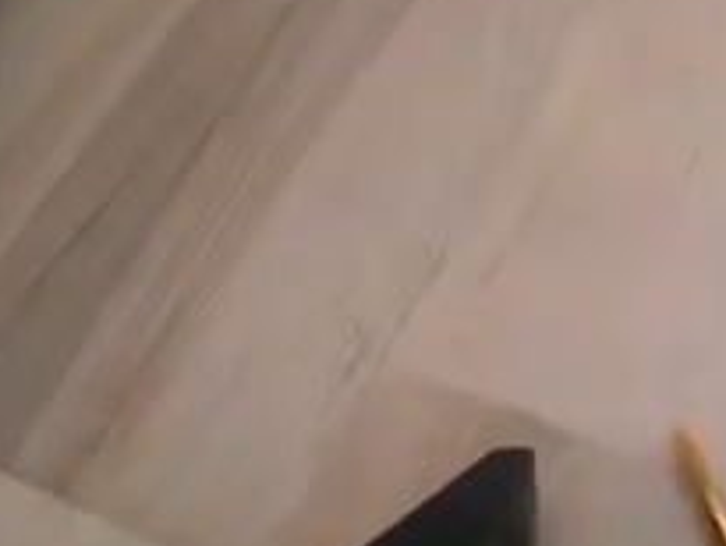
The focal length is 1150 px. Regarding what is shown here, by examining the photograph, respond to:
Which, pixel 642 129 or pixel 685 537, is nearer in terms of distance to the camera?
pixel 685 537

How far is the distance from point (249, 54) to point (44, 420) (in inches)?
1.96

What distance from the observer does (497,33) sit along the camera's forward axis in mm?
140

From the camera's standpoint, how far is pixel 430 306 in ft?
0.403

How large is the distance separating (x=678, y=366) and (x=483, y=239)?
0.085 ft

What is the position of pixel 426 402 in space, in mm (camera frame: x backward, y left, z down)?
(-117, -7, 13)

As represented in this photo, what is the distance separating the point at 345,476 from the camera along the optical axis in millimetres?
115

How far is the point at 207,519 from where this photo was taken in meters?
0.116

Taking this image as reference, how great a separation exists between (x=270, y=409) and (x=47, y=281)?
1.20 inches

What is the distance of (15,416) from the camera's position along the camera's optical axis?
0.126m

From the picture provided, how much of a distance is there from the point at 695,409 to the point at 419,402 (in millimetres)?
28

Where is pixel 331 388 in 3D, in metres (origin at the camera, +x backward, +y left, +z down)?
(-0.120, 0.003, 0.012)

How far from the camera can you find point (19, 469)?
0.123 m

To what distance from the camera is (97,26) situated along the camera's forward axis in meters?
0.152

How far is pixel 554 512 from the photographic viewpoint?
0.109 meters

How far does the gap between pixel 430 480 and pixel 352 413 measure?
0.036 ft

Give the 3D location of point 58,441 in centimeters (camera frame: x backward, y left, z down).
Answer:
(-12.3, 3.0, 1.7)

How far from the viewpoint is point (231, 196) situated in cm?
13.5

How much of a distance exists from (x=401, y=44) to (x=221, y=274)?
0.036m
